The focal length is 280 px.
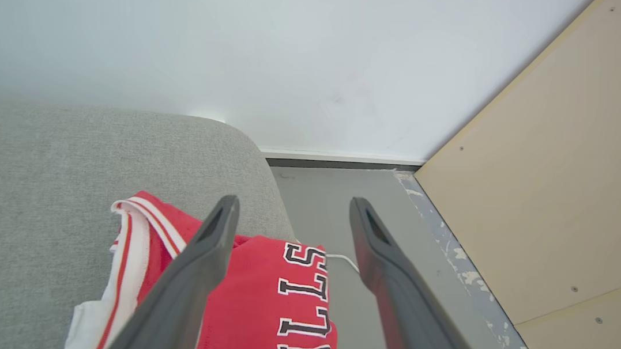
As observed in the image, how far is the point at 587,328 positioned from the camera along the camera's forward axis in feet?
2.244

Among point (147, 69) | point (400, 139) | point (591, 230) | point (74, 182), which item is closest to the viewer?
point (74, 182)

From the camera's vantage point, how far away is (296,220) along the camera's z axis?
0.770 meters

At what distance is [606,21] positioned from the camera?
68.0 centimetres

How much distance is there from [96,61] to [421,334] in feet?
1.956

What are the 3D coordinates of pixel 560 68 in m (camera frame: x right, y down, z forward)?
(0.676, -0.286, 0.764)

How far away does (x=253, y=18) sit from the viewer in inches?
18.91

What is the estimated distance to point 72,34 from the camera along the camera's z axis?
40.6cm

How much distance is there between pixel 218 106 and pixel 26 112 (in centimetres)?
36.5

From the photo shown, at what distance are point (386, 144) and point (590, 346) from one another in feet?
2.314

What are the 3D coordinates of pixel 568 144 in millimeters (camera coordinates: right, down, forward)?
(668, -78, 745)

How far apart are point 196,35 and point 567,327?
1.084 meters

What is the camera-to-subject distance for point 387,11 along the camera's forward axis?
55.4 cm

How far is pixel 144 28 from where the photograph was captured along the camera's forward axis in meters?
0.434

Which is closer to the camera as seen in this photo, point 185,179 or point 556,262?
point 185,179

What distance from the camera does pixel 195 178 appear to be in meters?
0.320

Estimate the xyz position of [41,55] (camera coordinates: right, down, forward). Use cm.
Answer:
(-43.4, -19.2, 41.5)

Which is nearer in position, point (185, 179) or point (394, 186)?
point (185, 179)

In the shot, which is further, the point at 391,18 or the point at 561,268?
the point at 561,268

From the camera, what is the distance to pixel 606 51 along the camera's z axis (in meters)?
0.680

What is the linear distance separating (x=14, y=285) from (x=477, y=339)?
3.111ft

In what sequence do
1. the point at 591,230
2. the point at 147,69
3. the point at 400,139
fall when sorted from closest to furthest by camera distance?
1. the point at 147,69
2. the point at 591,230
3. the point at 400,139

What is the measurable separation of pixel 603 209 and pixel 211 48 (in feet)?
3.105
